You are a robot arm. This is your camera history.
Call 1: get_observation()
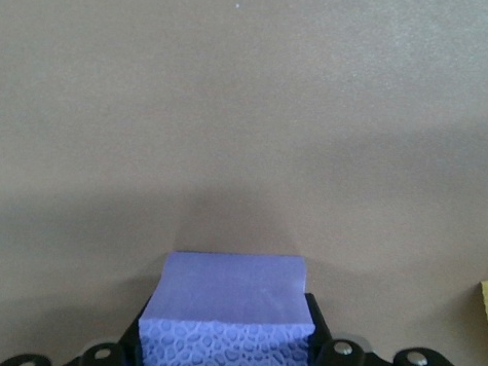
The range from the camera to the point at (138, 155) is 0.18 m.
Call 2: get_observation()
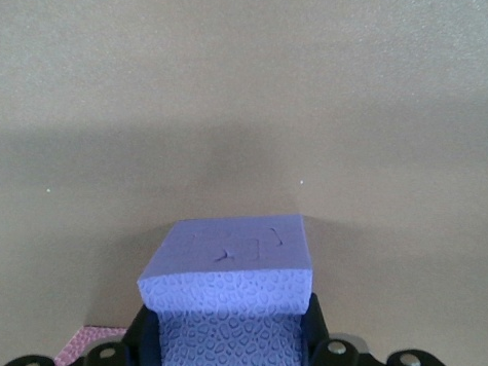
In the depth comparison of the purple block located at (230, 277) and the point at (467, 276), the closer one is the purple block located at (230, 277).
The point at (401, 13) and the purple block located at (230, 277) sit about 0.13 m from each other.
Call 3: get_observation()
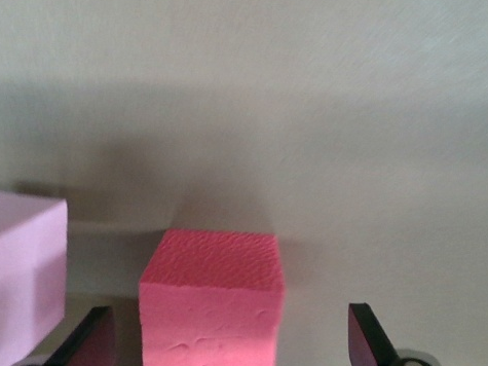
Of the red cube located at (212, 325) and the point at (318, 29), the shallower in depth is the red cube located at (212, 325).
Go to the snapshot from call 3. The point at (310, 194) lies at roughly 0.22 m from the camera.
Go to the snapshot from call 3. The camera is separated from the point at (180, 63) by 0.20 m.
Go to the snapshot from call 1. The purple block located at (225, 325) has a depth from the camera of 0.13 m.
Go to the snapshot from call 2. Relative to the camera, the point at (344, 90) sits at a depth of 0.17 m.
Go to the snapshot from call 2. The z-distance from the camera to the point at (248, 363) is 0.14 m.
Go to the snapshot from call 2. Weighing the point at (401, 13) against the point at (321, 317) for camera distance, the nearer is the point at (321, 317).
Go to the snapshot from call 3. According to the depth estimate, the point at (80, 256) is 0.23 m from the camera.
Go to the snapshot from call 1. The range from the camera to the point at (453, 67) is 0.17 m.
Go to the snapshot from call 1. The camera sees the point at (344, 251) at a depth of 0.18 m.
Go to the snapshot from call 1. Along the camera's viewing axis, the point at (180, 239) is 0.18 m out.
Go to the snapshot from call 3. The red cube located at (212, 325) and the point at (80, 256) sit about 0.10 m from each other.
